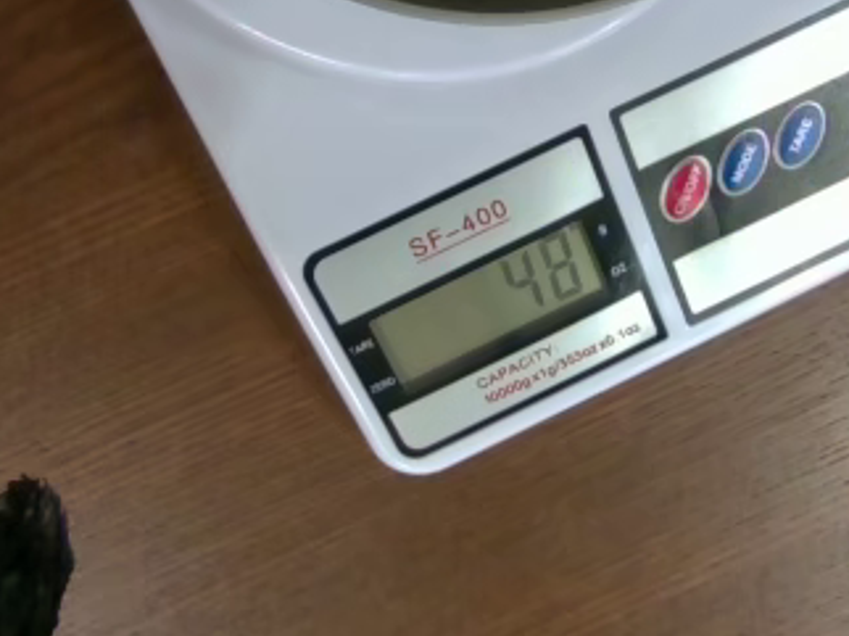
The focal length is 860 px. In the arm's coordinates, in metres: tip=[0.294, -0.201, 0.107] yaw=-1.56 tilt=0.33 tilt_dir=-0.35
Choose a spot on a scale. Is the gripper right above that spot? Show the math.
Scale: at (544, 196)
Spot straight below the gripper: (427, 329)
Offset right in the picture ≈ 0.025 m
Offset up in the picture ≈ 0.030 m
Picture right, in the arm's axes = (cos(yaw), sin(yaw)) = (cos(-1.56), sin(-1.56)) = (0.011, -1.000)
Picture up, in the arm's axes = (-sin(yaw), cos(yaw)) = (1.000, 0.011)
Move = offset right × picture right + offset up × picture up = 0.025 × (0.011, -1.000) + 0.030 × (1.000, 0.011) = (0.030, -0.025) m
Target = tip + move = (0.294, -0.201) + (0.030, -0.025) = (0.324, -0.226) m
Distance to move = √(0.030² + (-0.025)²) = 0.039 m
Lined up (within 0.02 m)? 0.039 ≥ 0.02, so no
